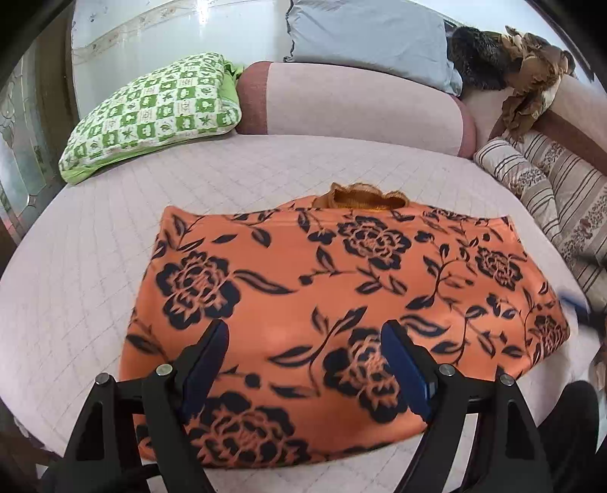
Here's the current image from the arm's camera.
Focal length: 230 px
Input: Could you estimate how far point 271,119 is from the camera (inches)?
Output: Around 21.9 in.
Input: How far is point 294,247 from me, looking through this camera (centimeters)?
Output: I'd estimate 22.0 cm.
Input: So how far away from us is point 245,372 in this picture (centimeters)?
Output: 13.9 cm from the camera.
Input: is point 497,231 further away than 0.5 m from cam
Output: No.
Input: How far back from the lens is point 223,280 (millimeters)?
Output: Estimated at 184 mm.
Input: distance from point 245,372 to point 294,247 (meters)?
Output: Roughly 0.122 m.
